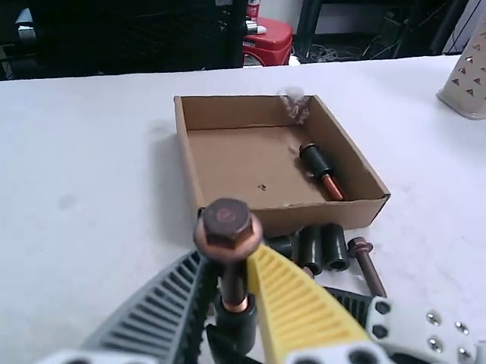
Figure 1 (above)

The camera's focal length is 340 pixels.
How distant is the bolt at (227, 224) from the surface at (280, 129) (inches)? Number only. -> 12.7
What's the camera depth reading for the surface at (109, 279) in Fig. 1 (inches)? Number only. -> 9.6
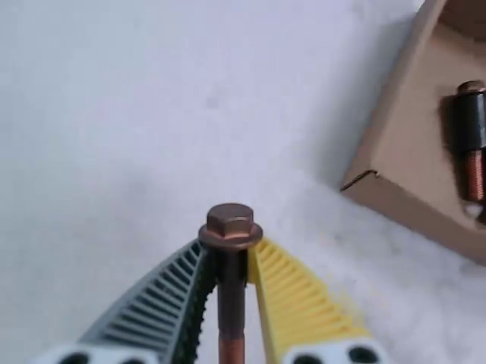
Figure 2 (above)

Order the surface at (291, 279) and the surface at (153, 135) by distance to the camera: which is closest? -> surface at (291, 279)
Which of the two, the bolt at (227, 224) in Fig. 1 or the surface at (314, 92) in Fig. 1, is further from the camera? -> surface at (314, 92) in Fig. 1
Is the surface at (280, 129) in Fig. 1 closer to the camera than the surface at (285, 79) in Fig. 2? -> No.
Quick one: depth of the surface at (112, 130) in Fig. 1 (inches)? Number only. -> 14.4
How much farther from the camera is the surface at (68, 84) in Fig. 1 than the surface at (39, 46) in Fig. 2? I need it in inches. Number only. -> 7.6
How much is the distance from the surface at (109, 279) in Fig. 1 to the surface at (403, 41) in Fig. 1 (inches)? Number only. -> 87.9
